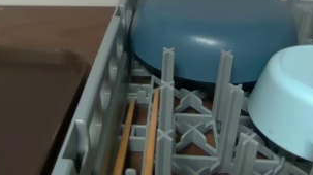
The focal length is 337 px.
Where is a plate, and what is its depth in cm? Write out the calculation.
Location: (211, 25)
Endpoints: (131, 28), (293, 44)
Size in the image = √((293 − 131)² + (44 − 28)²) = 163 px
True size ≈ 17.2 cm
Depth = focal length × true size ÷ size in the image = 337 × 17.2 ÷ 163 = 35.6 cm
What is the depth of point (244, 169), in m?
0.219
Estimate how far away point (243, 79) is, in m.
0.323
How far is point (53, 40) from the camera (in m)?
0.507
